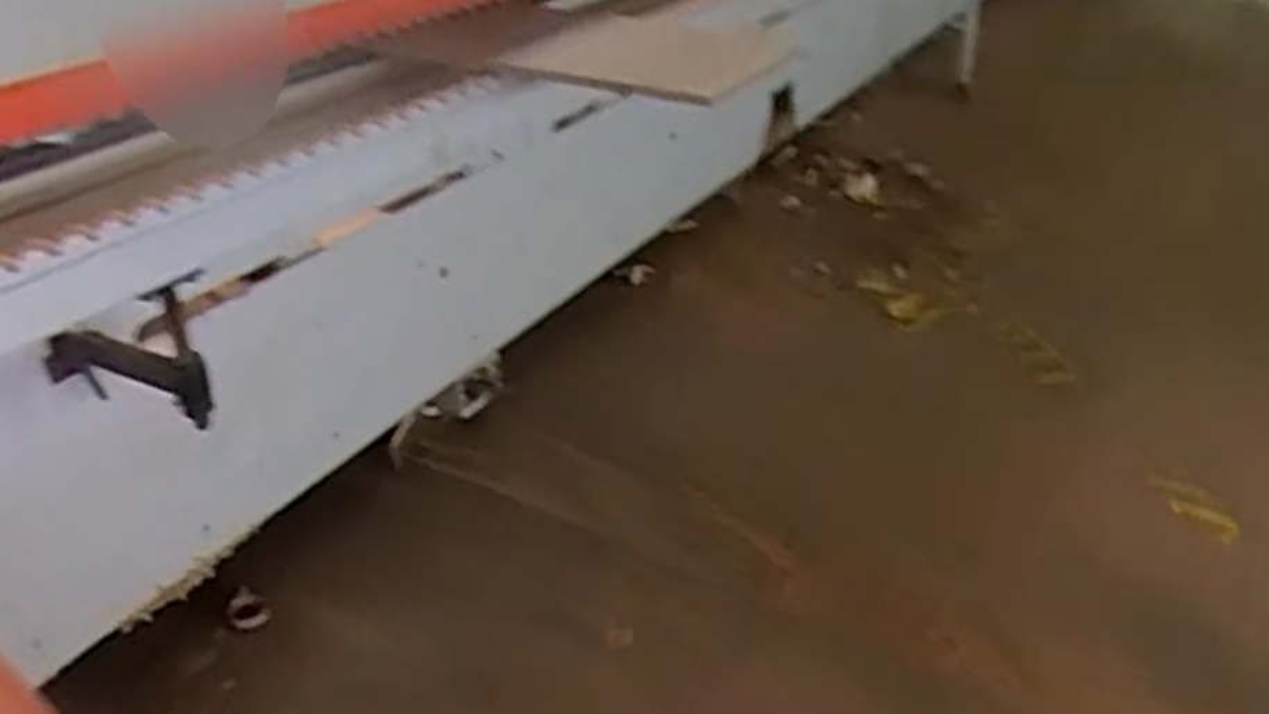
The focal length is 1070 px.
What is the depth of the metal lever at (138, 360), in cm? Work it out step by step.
Opposite edges: (46, 371), (184, 317)
Physical span ≈ 20.4 cm
Apparent span = √((184 - 46)² + (371 - 317)²) = 148 px
Distance from the camera = focal length × physical span / apparent span = 1070 × 20.4 / 148 = 147.5 cm
